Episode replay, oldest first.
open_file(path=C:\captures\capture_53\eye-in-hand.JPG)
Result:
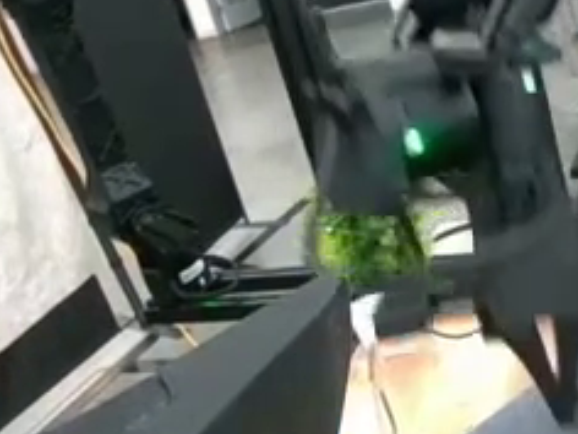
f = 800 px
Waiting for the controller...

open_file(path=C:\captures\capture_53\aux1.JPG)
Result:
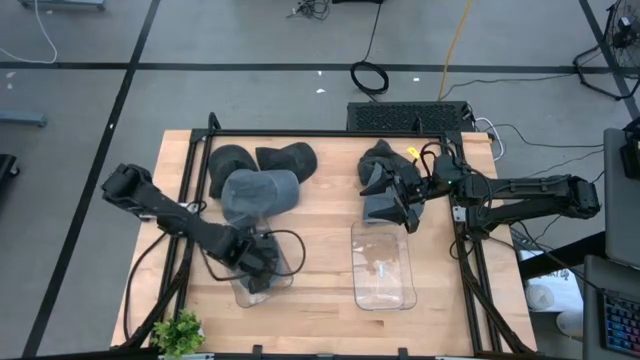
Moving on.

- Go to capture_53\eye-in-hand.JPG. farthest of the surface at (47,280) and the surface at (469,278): The surface at (47,280)
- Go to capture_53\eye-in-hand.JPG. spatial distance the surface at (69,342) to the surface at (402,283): 2.75 m
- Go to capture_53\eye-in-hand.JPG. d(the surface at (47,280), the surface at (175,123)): 0.92 m
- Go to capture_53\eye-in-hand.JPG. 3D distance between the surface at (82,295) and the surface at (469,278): 2.84 m
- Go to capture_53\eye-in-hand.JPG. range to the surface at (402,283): 0.45 m
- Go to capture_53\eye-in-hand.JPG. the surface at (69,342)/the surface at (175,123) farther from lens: The surface at (175,123)
